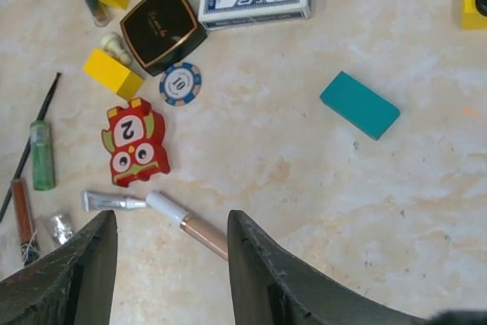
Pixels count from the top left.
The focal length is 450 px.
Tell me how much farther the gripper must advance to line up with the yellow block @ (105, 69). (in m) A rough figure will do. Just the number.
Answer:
0.24
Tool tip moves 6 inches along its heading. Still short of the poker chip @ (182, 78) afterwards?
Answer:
yes
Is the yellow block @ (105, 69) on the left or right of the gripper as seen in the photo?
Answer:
left
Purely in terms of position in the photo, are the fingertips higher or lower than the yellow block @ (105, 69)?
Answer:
lower
